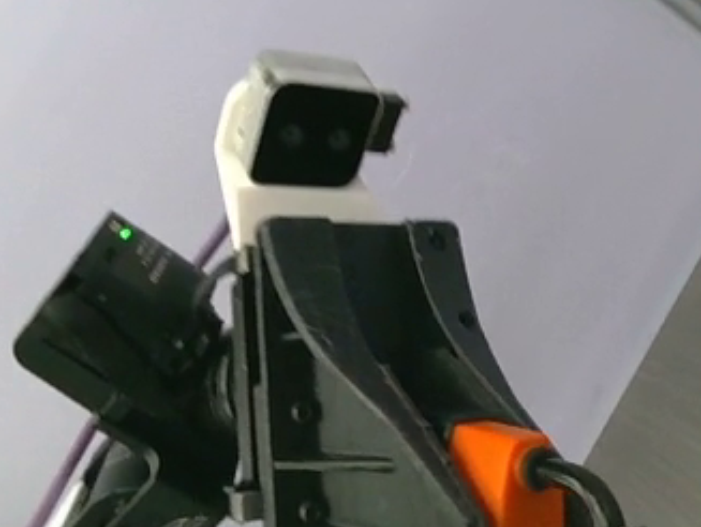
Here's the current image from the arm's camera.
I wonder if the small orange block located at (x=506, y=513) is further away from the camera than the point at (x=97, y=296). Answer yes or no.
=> No.
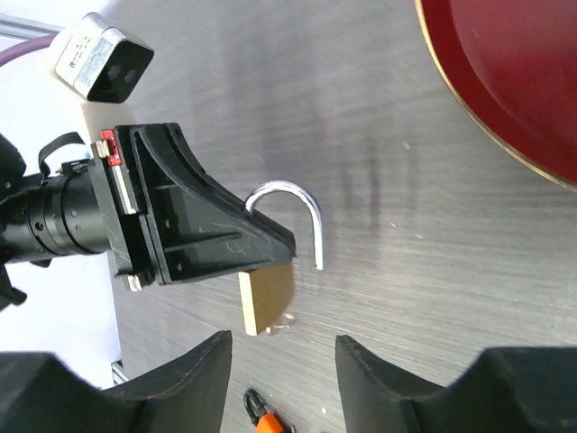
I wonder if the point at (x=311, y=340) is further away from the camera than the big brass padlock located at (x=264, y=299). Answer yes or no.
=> Yes.
